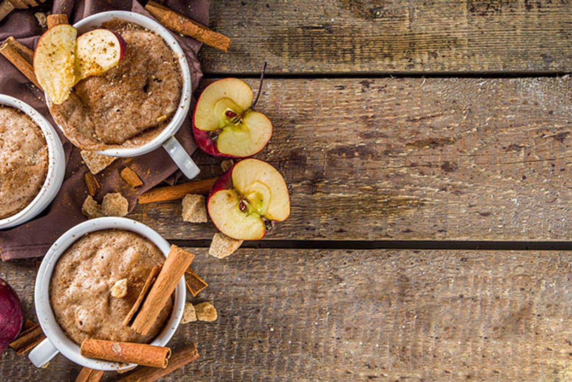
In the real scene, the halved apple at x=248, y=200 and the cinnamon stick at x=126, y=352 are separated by 13.3 cm, point to point.
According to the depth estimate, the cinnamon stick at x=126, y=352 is 53.3 cm from the camera.
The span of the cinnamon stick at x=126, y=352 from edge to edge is 1.3 cm.
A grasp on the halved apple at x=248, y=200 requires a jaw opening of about 5.8 cm.
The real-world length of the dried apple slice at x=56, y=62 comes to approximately 5.2 cm.
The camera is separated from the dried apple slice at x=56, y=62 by 54.6 cm.
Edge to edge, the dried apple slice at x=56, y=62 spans 2.8 cm.
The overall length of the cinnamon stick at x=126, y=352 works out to 5.8 cm.
